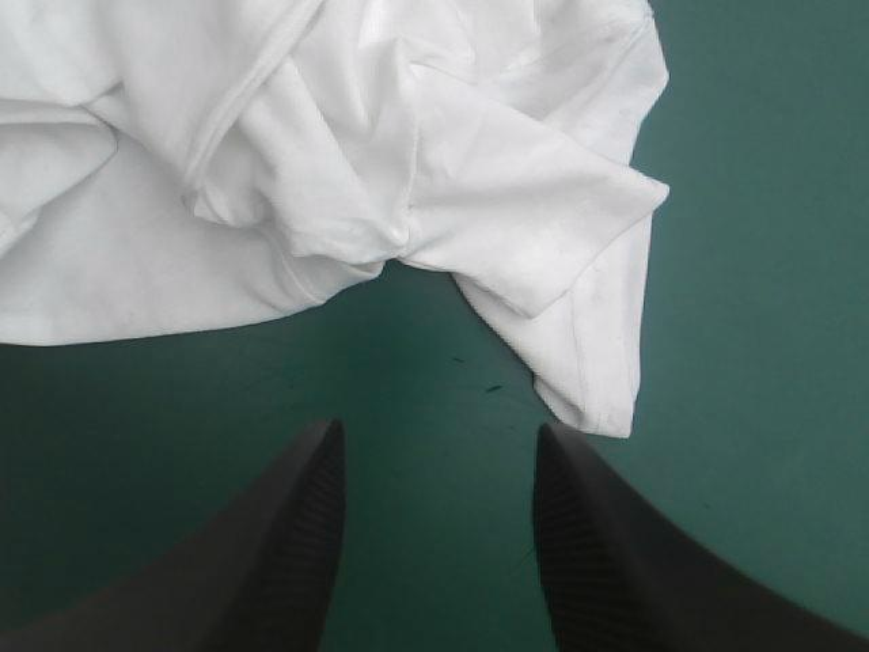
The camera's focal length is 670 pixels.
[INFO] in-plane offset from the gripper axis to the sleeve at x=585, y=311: Right: 5.9 cm, then down: 2.7 cm.
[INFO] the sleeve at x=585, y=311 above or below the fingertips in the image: Above.
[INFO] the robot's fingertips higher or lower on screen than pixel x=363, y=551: Higher.
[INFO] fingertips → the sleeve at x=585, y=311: 15.7 cm.
